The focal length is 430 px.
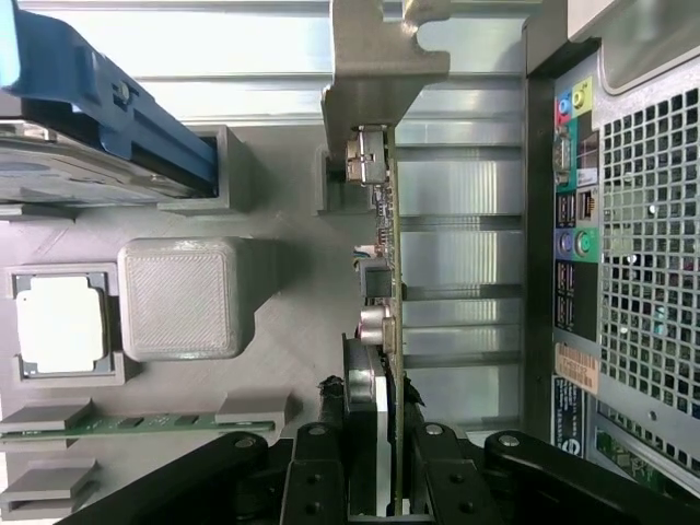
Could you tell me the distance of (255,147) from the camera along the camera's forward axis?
233mm

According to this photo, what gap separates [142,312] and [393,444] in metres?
0.073

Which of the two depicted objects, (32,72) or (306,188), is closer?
(32,72)

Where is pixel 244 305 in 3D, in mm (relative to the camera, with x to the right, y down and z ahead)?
(-25, 9, 103)

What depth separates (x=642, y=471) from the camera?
0.190m

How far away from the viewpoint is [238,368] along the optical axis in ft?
0.789

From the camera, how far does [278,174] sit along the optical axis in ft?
0.769

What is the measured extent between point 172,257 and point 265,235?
0.140 m

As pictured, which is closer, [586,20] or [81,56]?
[81,56]

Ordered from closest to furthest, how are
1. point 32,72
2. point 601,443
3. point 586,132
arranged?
1. point 32,72
2. point 586,132
3. point 601,443

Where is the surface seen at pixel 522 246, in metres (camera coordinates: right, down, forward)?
(0.096, -0.012, 0.239)

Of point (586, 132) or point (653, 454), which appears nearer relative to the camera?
point (653, 454)

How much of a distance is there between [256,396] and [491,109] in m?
0.209

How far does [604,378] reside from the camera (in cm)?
19.2

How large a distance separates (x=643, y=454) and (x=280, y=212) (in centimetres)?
20.6

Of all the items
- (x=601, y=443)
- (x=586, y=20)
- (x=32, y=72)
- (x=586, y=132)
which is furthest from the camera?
(x=601, y=443)

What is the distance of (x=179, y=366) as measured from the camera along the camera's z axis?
9.38 inches

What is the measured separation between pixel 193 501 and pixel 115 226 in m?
0.187

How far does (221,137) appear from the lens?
0.635 ft

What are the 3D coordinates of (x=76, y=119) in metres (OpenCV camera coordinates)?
(-0.061, -0.033, 0.095)

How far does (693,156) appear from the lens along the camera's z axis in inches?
5.74

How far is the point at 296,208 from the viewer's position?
0.236 meters
